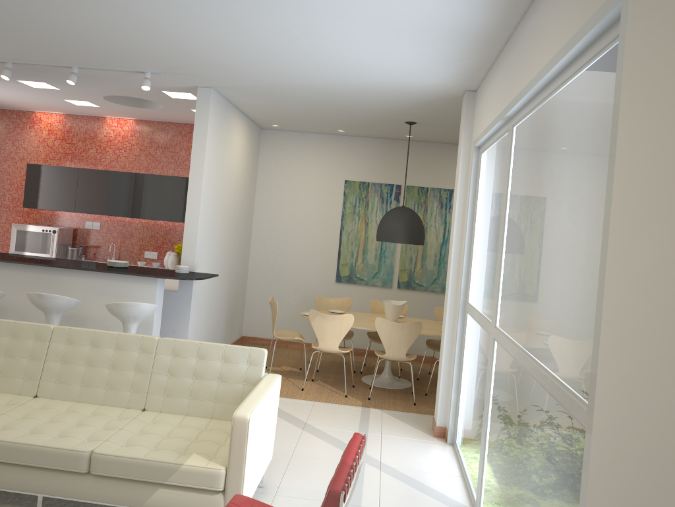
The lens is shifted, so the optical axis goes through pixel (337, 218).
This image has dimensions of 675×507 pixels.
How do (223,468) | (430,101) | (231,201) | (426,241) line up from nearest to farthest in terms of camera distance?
(223,468)
(430,101)
(231,201)
(426,241)

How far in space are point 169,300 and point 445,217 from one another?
4123 mm

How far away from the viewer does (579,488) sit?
209 centimetres

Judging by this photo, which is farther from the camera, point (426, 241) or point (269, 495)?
point (426, 241)

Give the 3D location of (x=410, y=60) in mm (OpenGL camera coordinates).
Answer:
(579, 1258, -4638)

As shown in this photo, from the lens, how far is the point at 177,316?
6.22 metres

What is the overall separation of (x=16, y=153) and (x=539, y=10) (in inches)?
334

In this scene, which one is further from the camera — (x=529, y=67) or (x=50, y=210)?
(x=50, y=210)

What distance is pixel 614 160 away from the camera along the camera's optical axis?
1862 mm

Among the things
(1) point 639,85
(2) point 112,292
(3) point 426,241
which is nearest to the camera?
(1) point 639,85

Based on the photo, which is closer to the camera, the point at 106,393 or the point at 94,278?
the point at 106,393

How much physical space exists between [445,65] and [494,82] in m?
0.48

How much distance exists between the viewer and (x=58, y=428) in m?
3.58

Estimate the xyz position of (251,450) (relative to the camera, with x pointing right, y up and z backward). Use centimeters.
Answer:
(-49, -132, -333)

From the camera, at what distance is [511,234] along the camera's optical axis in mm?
3605

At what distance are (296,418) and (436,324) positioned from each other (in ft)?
8.33

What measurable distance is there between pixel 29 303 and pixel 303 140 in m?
4.36

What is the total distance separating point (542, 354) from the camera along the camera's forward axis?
2700mm

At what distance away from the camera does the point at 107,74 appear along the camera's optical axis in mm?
6104

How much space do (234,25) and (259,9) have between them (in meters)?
0.42

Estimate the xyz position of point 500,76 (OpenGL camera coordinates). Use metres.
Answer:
(1.16, 1.01, -4.15)

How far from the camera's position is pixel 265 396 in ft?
11.9

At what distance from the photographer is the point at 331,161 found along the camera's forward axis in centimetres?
862
